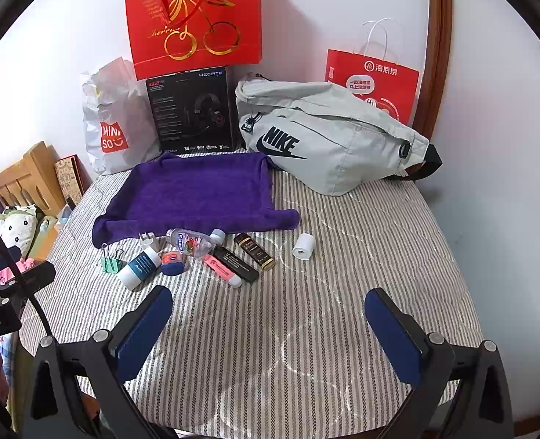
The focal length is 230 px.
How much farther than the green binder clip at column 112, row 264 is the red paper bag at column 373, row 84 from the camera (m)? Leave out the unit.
0.104
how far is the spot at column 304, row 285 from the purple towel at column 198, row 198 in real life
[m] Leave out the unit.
0.275
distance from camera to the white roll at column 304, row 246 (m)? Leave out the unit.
0.334
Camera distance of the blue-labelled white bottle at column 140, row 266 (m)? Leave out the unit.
0.301
